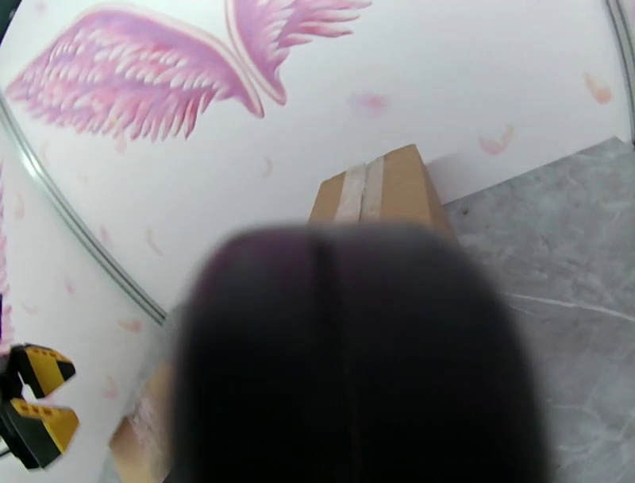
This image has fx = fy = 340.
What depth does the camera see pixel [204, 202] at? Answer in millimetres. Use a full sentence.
Seen from the camera, pixel [204, 202] lies at a depth of 597mm.
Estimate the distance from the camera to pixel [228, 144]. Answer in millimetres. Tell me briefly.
The image puts pixel [228, 144] at a depth of 519mm.
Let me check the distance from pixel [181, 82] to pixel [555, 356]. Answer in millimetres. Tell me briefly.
The straight-line distance between pixel [181, 82] and pixel [555, 356] is 627mm.
